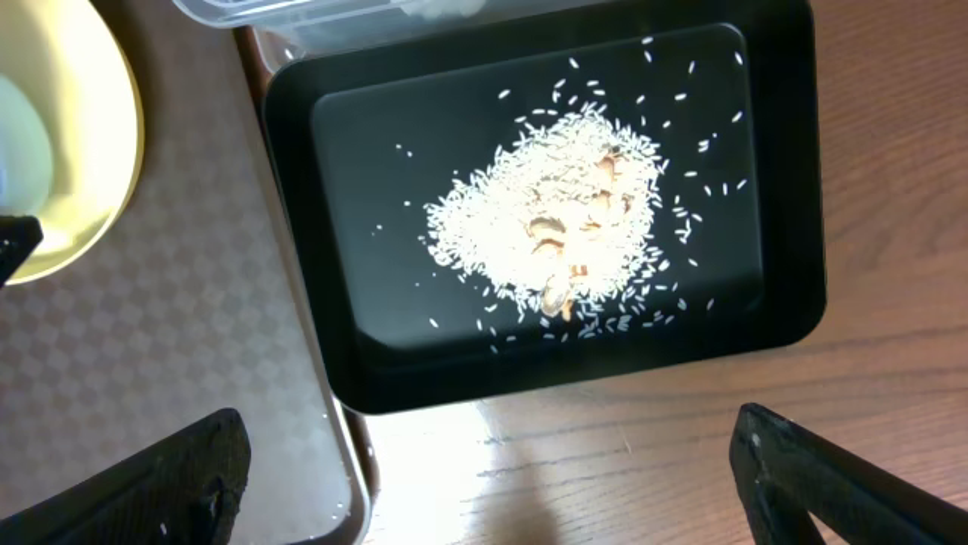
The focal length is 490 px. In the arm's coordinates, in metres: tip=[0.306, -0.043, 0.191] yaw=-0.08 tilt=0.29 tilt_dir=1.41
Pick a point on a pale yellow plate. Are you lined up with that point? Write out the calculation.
Pale yellow plate: at (62, 58)
Where the gripper would land: (473, 281)
Error right in the picture ≈ -0.225 m
Error up in the picture ≈ 0.125 m
Picture right, in the arm's axes = (cos(yaw), sin(yaw)) = (cos(-0.08), sin(-0.08)) = (0.997, -0.080)
Picture up, in the arm's axes = (-sin(yaw), cos(yaw)) = (0.080, 0.997)
Move = error right × picture right + error up × picture up = -0.225 × (0.997, -0.080) + 0.125 × (0.080, 0.997) = (-0.214, 0.143) m
New position = tip + move = (0.306, -0.043) + (-0.214, 0.143) = (0.092, 0.100) m
Distance to move = √((-0.214)² + 0.143²) = 0.257 m
Lined up (within 0.02 m)? 0.257 ≥ 0.02, so no
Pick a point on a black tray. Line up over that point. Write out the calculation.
Black tray: at (357, 103)
Where the gripper would land: (473, 281)
Error right in the picture ≈ -0.065 m
Error up in the picture ≈ 0.102 m
Picture right, in the arm's axes = (cos(yaw), sin(yaw)) = (cos(-0.08), sin(-0.08)) = (0.997, -0.080)
Picture up, in the arm's axes = (-sin(yaw), cos(yaw)) = (0.080, 0.997)
Move = error right × picture right + error up × picture up = -0.065 × (0.997, -0.080) + 0.102 × (0.080, 0.997) = (-0.057, 0.107) m
New position = tip + move = (0.306, -0.043) + (-0.057, 0.107) = (0.249, 0.064) m
Distance to move = √((-0.057)² + 0.107²) = 0.121 m
Already lined up (within 0.02 m)? 0.121 ≥ 0.02, so no
